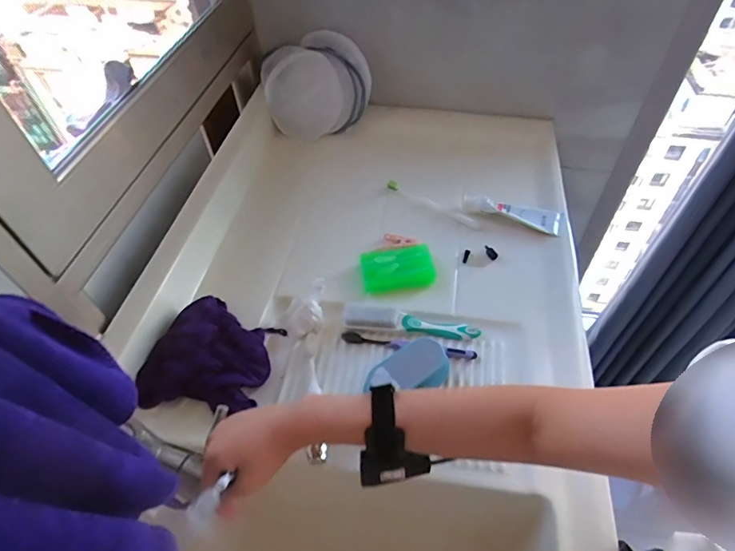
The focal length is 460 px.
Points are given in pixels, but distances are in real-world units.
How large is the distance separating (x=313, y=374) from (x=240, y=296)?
17.8cm

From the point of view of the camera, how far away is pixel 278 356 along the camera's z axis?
632mm

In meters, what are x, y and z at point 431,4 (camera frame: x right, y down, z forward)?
(0.119, -0.505, 0.848)

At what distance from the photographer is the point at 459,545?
1.964 ft

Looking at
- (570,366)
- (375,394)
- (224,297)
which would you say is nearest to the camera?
(375,394)

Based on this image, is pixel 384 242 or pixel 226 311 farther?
pixel 384 242

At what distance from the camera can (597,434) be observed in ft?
1.133

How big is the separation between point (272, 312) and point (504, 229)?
38.4 centimetres

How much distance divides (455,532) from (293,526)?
8.48 inches

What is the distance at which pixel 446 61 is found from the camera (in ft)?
3.117

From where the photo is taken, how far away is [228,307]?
26.62 inches

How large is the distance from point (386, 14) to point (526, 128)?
36.9 centimetres

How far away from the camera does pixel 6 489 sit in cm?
21.4

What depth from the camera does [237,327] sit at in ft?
2.046

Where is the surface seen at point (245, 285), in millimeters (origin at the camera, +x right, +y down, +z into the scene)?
(-183, 15, 709)

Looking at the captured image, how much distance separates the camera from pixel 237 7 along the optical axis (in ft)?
2.714

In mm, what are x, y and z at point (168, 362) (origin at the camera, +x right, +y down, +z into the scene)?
(-237, 105, 566)

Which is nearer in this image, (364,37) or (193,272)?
(193,272)

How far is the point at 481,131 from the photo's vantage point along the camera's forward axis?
0.921m

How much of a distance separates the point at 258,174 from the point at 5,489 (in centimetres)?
69.9

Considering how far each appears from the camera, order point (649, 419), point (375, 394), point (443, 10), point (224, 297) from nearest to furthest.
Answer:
point (649, 419), point (375, 394), point (224, 297), point (443, 10)

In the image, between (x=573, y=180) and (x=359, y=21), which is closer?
(x=359, y=21)

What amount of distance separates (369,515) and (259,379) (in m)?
0.242
